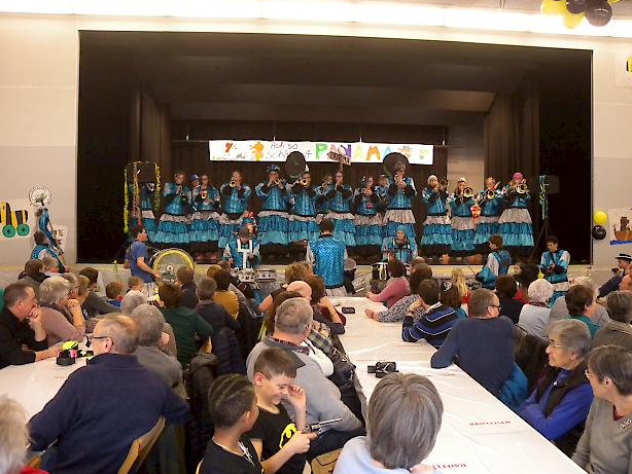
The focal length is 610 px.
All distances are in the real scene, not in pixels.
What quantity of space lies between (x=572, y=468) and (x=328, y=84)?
10921 mm

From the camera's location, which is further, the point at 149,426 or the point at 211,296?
the point at 211,296

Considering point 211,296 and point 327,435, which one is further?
point 211,296

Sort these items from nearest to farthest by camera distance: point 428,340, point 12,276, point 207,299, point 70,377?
point 70,377
point 428,340
point 207,299
point 12,276

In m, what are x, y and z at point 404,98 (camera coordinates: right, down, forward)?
(1.96, -3.10, 13.49)

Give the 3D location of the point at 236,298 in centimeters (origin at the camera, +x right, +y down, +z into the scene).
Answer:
(-72, 56, 550)

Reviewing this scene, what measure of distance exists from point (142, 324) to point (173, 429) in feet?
2.44

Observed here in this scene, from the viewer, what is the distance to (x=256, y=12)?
11.3 m

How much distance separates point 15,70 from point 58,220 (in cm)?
292

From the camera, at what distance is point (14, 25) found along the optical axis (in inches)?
445

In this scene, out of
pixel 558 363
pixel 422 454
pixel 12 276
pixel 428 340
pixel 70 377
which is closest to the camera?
pixel 422 454

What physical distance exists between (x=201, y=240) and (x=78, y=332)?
24.6ft

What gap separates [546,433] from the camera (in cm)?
268

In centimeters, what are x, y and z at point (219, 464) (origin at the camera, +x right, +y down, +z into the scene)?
(-30, 72, 191)

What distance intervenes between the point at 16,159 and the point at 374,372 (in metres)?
10.2

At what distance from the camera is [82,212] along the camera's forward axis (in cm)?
1140

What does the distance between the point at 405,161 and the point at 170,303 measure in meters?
8.45

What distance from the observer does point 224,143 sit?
15.5 metres

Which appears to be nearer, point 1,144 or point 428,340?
point 428,340

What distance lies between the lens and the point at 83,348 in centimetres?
407

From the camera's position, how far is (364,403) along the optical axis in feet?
9.88

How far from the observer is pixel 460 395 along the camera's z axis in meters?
2.99

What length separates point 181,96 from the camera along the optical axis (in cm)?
1293
